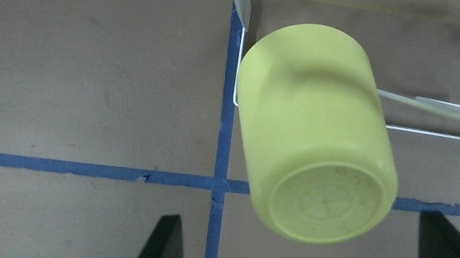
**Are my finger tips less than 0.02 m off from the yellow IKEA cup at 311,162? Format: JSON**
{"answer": false}

